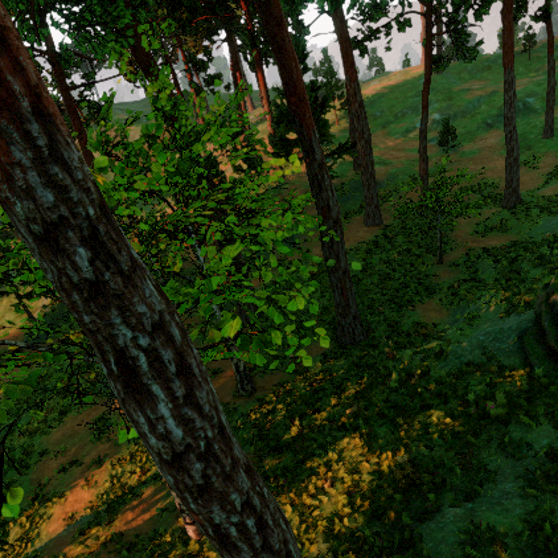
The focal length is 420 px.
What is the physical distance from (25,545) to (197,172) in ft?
48.4

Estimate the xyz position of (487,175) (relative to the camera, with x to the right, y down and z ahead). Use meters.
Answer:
(16.44, -8.00, 33.06)

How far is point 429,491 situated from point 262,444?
5.97 m

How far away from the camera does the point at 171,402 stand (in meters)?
3.70

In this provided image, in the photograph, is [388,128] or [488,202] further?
[388,128]

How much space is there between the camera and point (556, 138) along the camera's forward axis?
1354 inches

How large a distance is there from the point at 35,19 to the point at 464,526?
57.6ft

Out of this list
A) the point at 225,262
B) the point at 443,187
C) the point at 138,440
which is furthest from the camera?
the point at 443,187

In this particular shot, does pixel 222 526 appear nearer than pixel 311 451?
Yes

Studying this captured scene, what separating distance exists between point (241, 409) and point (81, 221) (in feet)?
46.9

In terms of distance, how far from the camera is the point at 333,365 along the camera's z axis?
1648 cm

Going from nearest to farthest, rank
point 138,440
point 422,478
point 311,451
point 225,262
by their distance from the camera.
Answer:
1. point 225,262
2. point 422,478
3. point 311,451
4. point 138,440

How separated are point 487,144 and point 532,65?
71.2 feet

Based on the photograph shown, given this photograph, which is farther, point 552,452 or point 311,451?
point 311,451

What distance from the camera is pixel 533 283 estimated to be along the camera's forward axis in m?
16.3

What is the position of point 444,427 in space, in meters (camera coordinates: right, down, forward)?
(4.37, 3.91, 10.36)

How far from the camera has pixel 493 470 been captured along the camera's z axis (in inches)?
336

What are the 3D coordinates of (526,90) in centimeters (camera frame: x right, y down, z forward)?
(2559, -1909, 4392)

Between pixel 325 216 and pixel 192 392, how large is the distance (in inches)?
522

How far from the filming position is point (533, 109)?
4161cm

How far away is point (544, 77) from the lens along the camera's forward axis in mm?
46650

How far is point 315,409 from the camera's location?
13.8m

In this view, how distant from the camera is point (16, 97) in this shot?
3.20 metres
